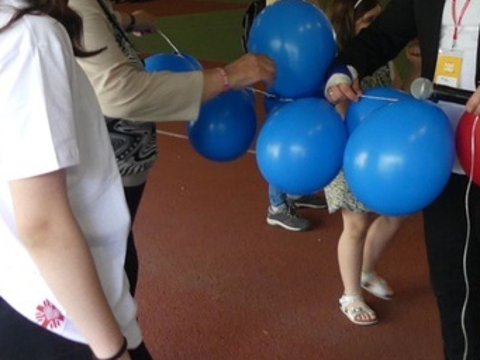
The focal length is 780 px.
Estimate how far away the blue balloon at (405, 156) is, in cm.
204.1
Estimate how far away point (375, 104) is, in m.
2.289
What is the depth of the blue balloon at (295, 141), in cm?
226.2
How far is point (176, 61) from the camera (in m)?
2.387
